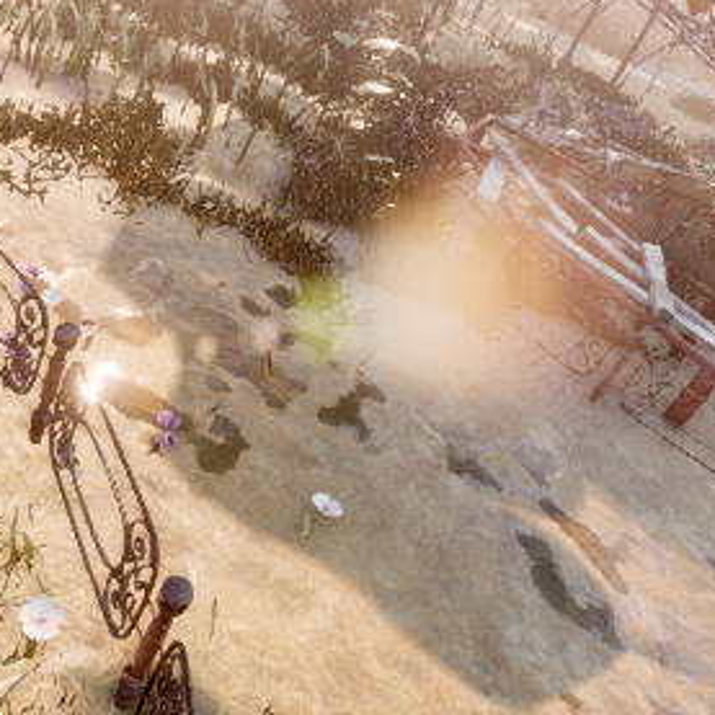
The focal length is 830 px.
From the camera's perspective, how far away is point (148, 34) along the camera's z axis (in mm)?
13831

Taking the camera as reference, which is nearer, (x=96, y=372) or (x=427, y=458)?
(x=96, y=372)

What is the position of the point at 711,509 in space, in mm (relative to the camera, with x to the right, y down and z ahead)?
(3571, 1570, 9268)

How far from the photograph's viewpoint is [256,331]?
8.06 m

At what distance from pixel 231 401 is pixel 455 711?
116 inches

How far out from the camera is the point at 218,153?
1191 centimetres

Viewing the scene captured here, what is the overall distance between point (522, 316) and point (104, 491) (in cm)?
730

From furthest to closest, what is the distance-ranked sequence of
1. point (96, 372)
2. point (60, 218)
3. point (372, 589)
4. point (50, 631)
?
point (60, 218) > point (96, 372) > point (372, 589) > point (50, 631)

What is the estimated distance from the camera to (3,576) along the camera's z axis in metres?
4.50

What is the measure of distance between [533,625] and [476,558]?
0.63m

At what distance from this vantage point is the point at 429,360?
9.17 m

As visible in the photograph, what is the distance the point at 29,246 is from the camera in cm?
746

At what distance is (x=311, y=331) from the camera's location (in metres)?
8.53

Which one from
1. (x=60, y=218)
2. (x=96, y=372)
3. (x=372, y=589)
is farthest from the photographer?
(x=60, y=218)

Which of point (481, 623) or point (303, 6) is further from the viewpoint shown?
point (303, 6)

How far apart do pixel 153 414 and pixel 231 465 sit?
2.42 ft

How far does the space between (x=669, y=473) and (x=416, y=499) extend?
3757 mm

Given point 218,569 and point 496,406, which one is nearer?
point 218,569

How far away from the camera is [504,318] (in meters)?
11.1

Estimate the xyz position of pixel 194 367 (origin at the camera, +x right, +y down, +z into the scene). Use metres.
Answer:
(-1.45, 0.09, 7.09)

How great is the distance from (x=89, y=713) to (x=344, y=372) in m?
4.55

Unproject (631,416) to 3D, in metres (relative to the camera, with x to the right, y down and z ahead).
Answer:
(3.09, 0.68, 10.23)

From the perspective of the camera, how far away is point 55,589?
15.1 feet
